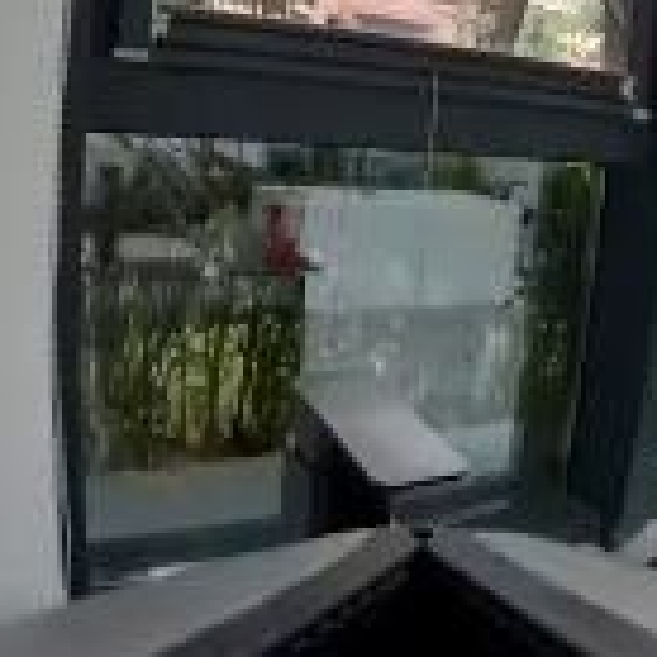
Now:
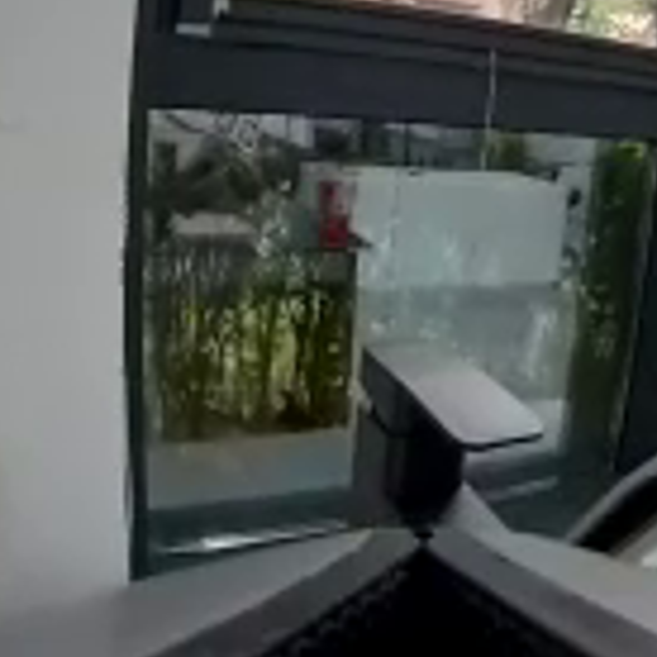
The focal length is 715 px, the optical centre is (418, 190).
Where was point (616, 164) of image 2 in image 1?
[562, 184]
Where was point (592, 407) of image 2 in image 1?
[542, 427]
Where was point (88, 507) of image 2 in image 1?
[21, 538]
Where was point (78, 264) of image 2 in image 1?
[7, 294]
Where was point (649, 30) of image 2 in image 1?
[595, 52]
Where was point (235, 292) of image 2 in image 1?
[182, 317]
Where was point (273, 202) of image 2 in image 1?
[221, 225]
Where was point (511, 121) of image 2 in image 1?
[458, 144]
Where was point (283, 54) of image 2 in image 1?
[222, 78]
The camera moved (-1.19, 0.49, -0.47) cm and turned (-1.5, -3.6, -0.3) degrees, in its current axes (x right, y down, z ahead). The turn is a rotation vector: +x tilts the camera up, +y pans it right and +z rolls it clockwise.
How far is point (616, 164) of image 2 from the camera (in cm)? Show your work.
In image 1: (562, 184)
Lens distortion: small
With the camera's turn undone = (562, 184) rotated by (1.5, 3.6, 0.3) degrees = (610, 166)
Shift in x = 610 - 616 = -6 px, too small to triangulate
Depth by eye ~ 108.5 cm
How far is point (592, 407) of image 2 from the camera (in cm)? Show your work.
In image 1: (542, 427)
Lens distortion: too large to triangulate
Depth by eye ~ 111.6 cm
